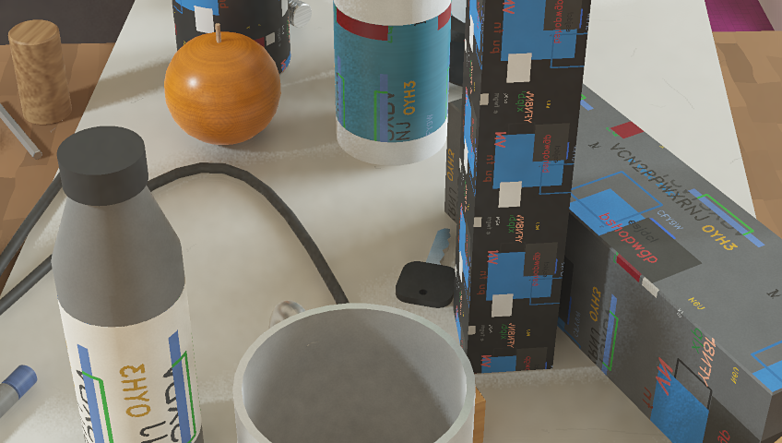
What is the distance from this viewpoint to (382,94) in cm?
69.6

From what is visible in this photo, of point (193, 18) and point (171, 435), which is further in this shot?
point (193, 18)

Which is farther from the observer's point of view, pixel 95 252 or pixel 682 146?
pixel 682 146

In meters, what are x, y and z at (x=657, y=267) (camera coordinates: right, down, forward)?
(0.108, 0.019, 0.551)

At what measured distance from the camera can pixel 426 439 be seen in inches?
20.50

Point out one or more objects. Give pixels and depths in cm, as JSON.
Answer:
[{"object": "bottle", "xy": [123, 296], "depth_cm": 47.9}, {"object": "mug", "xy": [353, 378], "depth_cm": 51.5}]

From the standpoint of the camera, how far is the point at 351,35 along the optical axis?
0.683 m

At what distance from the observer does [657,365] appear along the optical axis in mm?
556

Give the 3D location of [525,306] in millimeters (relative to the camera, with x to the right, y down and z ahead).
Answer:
(57, 36, 575)

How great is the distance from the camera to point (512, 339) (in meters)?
0.586

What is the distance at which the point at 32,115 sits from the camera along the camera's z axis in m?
0.752

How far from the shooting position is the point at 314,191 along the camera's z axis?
0.704m

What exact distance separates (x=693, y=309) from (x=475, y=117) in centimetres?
11.4

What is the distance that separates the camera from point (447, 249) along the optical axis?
2.177 ft

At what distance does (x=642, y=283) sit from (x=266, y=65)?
10.19 inches

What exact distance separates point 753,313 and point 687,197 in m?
0.077

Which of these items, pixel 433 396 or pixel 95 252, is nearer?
pixel 95 252

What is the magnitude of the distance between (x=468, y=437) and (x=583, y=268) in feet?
0.485
